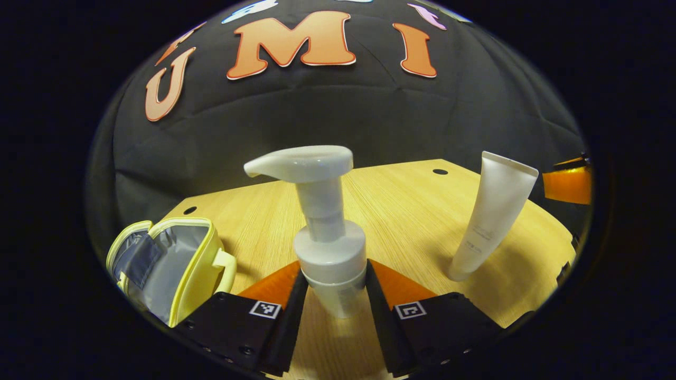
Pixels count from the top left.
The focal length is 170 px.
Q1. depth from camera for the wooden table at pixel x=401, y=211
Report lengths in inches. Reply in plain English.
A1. Relative to the camera, the wooden table at pixel x=401, y=211 sits at a depth of 12.9in.

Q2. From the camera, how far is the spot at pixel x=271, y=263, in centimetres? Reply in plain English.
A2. Relative to the camera, the spot at pixel x=271, y=263 sits at a depth of 23.4cm.

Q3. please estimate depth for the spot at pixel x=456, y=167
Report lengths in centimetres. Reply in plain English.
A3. Looking through the camera, the spot at pixel x=456, y=167 is about 55.2cm away.

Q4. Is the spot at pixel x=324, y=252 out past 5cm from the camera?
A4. yes

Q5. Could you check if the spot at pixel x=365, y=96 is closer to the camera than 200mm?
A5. no

